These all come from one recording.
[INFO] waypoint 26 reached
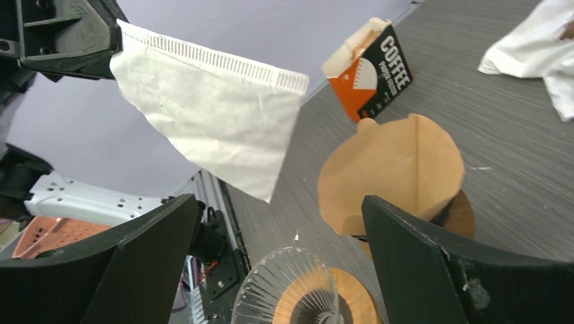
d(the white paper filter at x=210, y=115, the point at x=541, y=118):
44 cm.
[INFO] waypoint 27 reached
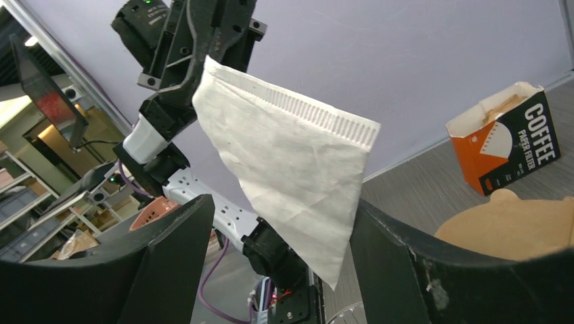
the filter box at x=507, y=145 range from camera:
45 cm.
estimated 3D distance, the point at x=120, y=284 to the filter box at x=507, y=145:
55 cm.
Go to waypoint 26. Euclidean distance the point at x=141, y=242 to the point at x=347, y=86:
46 cm.
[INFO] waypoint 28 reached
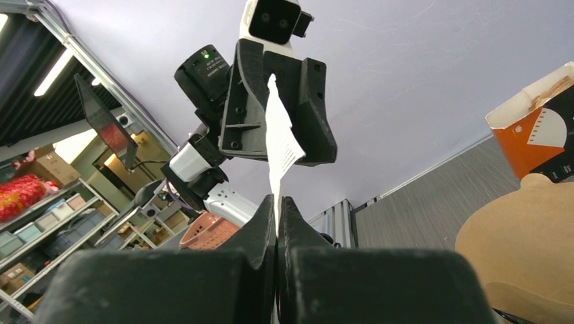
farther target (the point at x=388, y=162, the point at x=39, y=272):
The point at x=39, y=272.
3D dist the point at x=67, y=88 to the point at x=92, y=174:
111 cm.
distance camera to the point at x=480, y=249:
21 cm.
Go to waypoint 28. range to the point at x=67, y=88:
343 cm.
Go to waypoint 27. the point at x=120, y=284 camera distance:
7 cm.
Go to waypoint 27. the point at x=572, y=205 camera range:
19 cm.
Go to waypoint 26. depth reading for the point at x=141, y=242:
9 cm.
